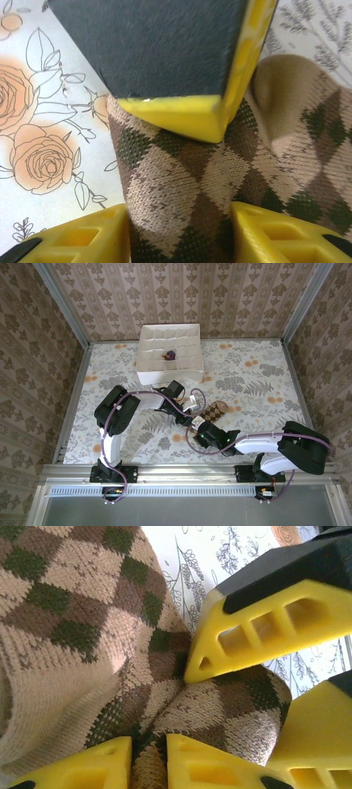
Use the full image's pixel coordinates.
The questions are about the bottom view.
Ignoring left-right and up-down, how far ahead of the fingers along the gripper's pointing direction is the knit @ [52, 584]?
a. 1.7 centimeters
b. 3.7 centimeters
a
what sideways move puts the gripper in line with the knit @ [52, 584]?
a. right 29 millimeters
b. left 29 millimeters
b
